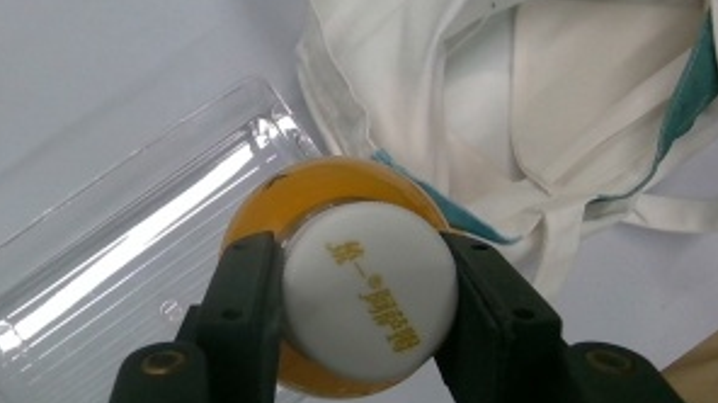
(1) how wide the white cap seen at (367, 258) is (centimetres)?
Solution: 3.0 centimetres.
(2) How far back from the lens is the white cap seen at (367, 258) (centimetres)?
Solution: 9.1 centimetres.
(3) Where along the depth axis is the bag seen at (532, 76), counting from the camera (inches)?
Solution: 14.0 inches.
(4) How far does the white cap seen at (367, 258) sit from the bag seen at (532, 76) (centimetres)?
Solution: 32.3 centimetres.
